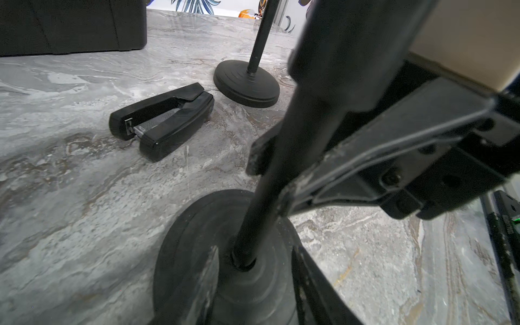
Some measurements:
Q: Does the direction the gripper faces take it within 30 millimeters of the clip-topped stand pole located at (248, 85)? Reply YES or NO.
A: NO
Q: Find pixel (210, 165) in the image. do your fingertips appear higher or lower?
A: lower
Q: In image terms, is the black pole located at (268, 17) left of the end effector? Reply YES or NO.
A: NO
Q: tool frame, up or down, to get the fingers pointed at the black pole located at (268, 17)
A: up
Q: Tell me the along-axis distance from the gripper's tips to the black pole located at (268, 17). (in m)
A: 0.243 meters
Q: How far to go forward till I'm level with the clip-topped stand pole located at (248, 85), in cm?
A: 23.8 centimeters
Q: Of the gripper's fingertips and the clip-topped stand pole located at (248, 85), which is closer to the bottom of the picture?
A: the gripper's fingertips
